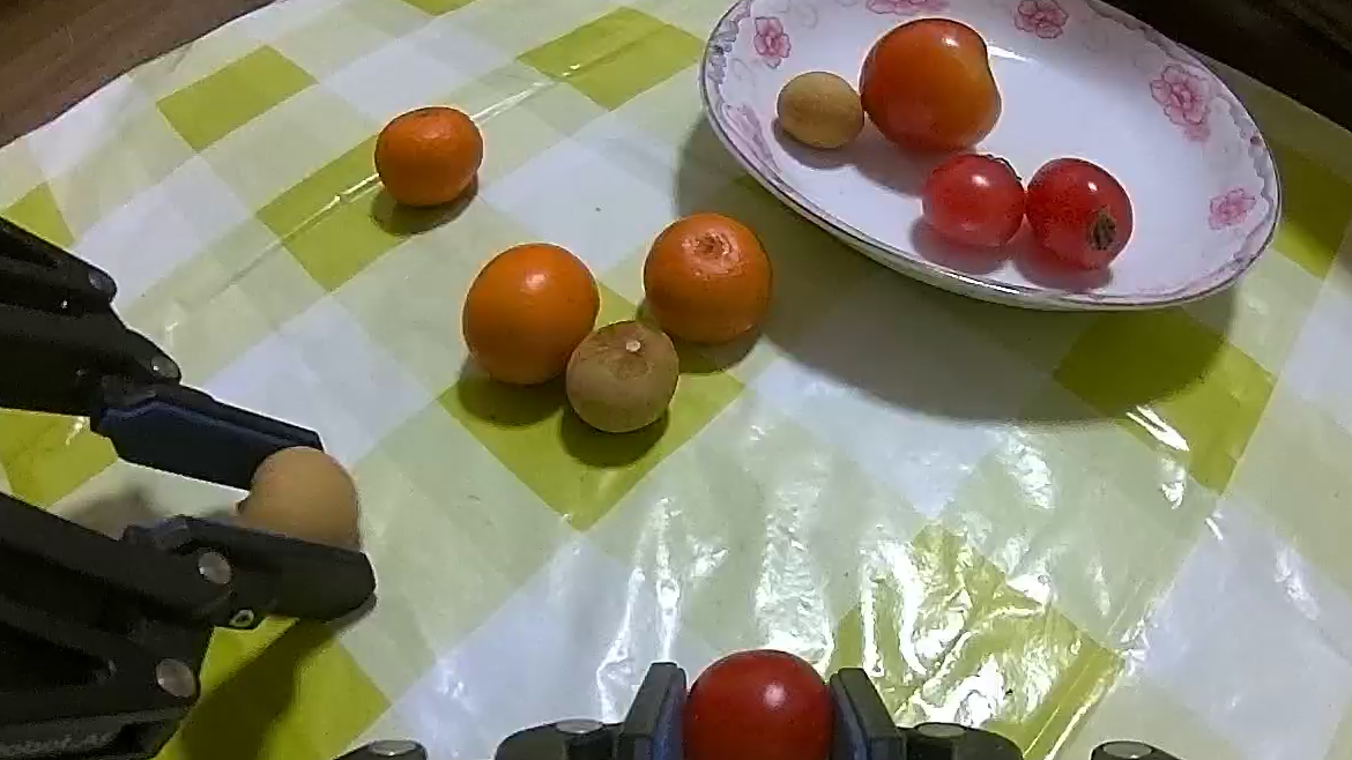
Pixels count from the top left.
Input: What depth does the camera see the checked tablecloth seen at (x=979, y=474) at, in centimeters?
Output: 19.8 centimeters
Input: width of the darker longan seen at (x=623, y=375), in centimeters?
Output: 2.5 centimeters
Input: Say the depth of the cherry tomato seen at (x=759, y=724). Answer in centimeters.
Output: 12.6 centimeters
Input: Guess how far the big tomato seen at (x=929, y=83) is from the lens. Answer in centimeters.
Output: 22.3 centimeters
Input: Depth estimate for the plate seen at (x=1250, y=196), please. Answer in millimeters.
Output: 217 millimeters
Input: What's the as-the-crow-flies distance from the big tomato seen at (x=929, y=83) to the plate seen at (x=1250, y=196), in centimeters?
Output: 10.3 centimeters
